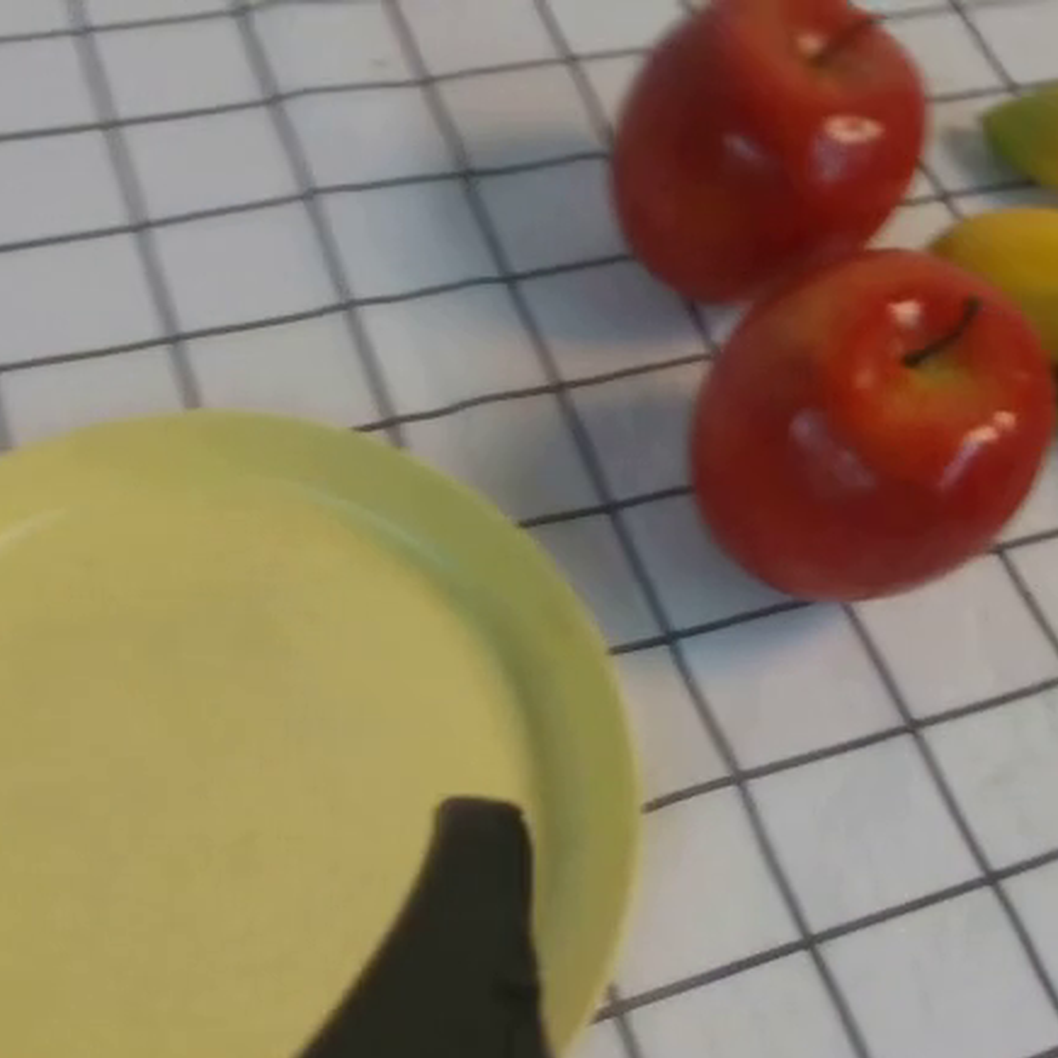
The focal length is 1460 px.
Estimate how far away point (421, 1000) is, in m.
0.085
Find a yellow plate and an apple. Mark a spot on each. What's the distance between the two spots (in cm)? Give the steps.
Yellow plate: pixel (98, 758), depth ≈ 32.4 cm
Apple: pixel (772, 122), depth ≈ 35.0 cm
Offset in the image plane ≈ 21.4 cm
Depth offset = 35.0 − 32.4 = 2.6 cm
Straight-line distance = √(offset in the image plane² + depth offset²) = √(21.4² + 2.6²) = 21.6 cm
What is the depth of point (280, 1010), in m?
0.302
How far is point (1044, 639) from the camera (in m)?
0.363
